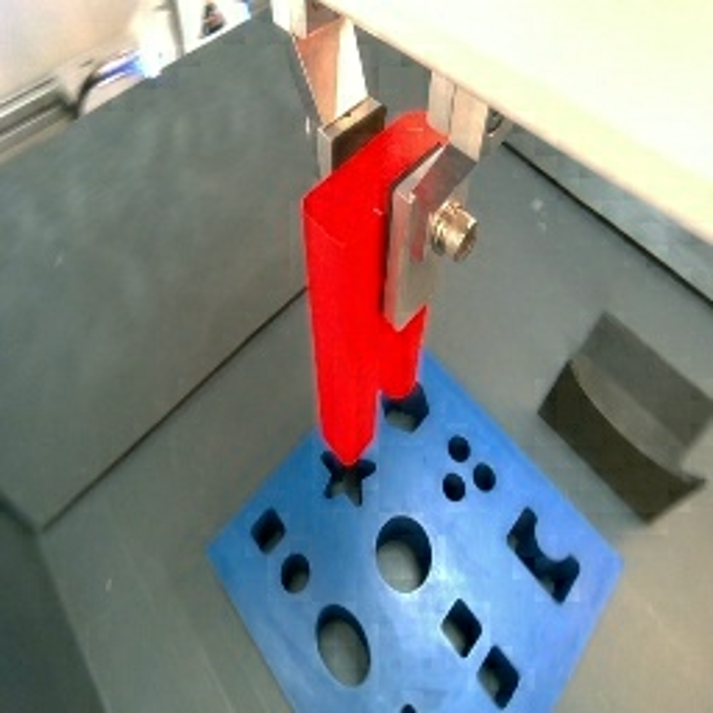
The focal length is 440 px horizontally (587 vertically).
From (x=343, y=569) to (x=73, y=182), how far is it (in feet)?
1.10

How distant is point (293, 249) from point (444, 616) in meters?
0.31

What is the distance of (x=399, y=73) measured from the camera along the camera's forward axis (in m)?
0.53

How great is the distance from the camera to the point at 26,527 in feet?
1.24

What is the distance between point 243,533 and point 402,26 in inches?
12.18

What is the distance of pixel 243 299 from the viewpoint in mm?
456

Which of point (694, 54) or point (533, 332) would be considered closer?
point (694, 54)

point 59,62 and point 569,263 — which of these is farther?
point 59,62

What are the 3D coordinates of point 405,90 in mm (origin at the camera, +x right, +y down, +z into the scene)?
(71, -250, 537)

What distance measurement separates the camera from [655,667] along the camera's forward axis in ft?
1.12

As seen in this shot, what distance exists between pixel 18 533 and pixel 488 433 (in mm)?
405

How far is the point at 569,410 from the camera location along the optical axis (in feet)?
1.30

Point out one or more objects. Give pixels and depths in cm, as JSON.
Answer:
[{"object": "blue block", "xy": [516, 600], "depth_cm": 31.6}]

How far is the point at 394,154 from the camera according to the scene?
0.13 m

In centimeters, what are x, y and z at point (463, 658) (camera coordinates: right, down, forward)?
(8.0, 15.6, 30.1)

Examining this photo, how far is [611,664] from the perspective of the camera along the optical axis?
341mm

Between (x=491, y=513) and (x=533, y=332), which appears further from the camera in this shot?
(x=533, y=332)

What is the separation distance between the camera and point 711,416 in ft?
1.30
